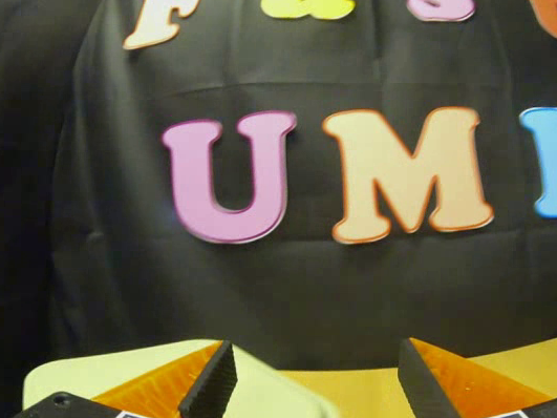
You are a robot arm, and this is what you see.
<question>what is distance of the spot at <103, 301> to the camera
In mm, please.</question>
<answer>Approximately 721 mm.</answer>
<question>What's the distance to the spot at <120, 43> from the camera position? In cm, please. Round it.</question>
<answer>73 cm.</answer>
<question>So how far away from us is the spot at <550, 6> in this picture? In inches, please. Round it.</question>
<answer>20 in from the camera.</answer>
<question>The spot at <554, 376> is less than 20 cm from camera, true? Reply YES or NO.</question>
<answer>NO</answer>
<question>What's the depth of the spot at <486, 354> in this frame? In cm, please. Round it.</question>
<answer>56 cm or so.</answer>
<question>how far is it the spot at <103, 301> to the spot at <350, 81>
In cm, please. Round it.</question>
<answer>Roughly 82 cm.</answer>
